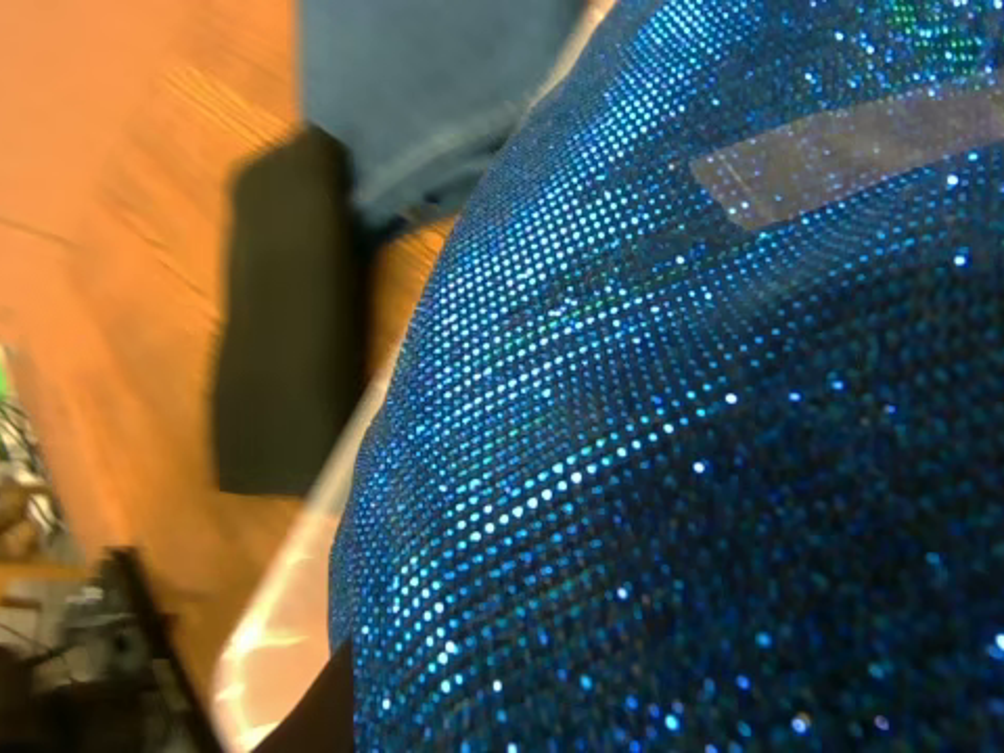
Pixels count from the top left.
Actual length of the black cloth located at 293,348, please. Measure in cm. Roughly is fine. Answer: 24
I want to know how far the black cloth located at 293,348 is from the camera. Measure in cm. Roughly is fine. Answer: 44
